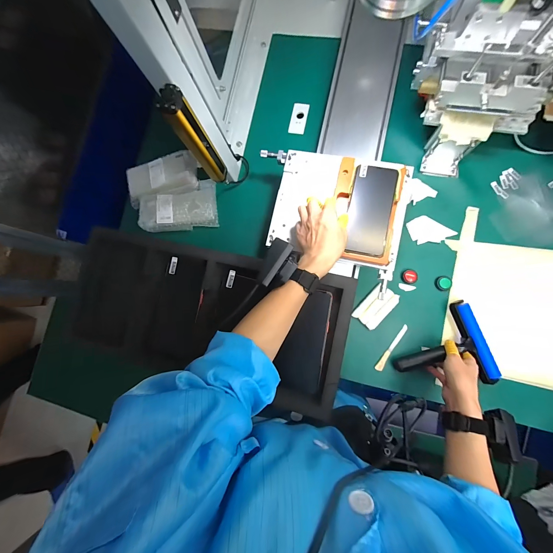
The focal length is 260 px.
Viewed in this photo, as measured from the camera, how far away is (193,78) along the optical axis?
413 mm

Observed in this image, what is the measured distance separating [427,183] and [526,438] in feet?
3.521

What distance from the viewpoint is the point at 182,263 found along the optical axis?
455mm

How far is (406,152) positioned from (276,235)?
343mm

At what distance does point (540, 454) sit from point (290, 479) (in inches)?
57.27

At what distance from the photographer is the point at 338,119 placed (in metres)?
0.534

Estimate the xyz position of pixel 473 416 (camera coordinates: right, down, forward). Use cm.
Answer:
(29.7, 21.1, 39.2)

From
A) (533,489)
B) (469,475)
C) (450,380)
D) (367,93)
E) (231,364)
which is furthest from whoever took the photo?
(533,489)

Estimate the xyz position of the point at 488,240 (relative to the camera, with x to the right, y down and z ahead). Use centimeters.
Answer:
(44.8, -7.6, 54.9)

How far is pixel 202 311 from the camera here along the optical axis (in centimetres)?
44.9

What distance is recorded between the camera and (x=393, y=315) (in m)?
0.564

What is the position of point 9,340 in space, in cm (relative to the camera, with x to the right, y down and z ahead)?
(-126.0, 30.3, 122.8)

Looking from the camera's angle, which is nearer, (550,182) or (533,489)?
(550,182)

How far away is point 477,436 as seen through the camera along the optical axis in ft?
1.249

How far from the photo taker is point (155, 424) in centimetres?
19.9

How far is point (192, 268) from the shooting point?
452mm

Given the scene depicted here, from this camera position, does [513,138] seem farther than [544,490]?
No

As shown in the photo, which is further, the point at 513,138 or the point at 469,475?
the point at 513,138

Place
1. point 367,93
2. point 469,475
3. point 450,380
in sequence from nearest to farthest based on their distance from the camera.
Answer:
point 469,475
point 450,380
point 367,93

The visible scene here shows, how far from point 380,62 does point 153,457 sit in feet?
2.337

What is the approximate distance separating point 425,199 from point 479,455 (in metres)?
0.473

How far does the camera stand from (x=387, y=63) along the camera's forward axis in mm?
518

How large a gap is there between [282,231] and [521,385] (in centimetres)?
56.2
